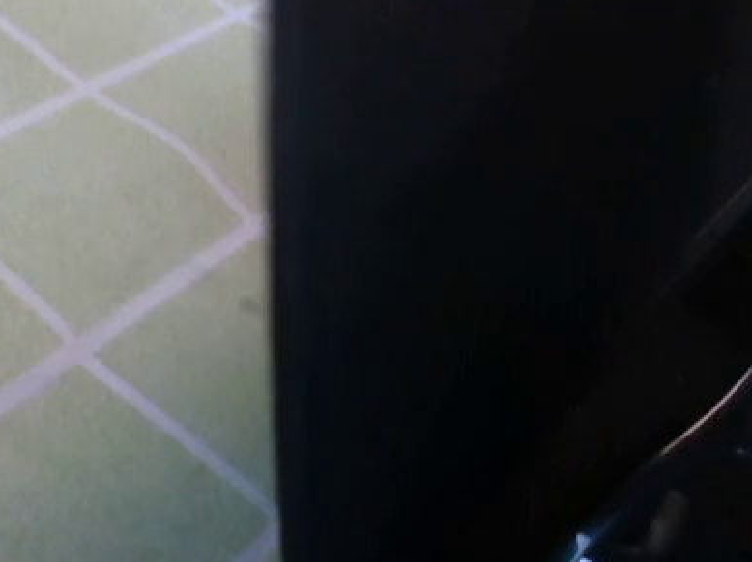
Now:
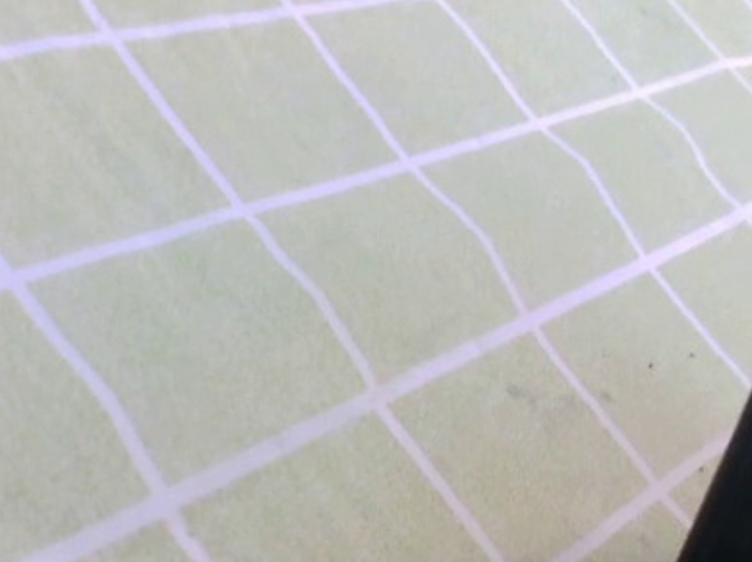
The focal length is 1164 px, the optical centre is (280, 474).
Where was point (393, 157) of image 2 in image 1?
[66, 86]
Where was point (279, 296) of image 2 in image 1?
out of view
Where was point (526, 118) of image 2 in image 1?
[222, 12]
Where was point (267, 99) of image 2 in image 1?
out of view
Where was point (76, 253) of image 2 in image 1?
out of view
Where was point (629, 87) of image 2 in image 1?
out of view
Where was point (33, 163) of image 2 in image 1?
out of view
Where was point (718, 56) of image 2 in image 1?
out of view
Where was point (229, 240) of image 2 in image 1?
out of view
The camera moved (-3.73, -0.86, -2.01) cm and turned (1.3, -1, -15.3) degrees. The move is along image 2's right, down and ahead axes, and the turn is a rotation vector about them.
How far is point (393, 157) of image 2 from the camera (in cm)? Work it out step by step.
In image 1: (66, 86)
Lens distortion: small
With the camera's turn undone = (66, 86) rotated by (-1.3, 1, 15.3) degrees = (193, 76)
Parallax in x = 193 − 393 = -200 px
Pixels from centre = 193 − 280 = -87 px
Depth = (focal length × move right − pixels from centre × move ahead) / parallax = (1164 × (-3.73) − (-87) × (-2.01)) / (-200) = (-4341.72 − 174.87) / (-200) = -4516.59 / (-200) = 22.6 cm
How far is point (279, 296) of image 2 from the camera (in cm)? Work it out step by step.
In image 1: out of view, so can't triangulate
Estimated depth ≈ 19.2 cm
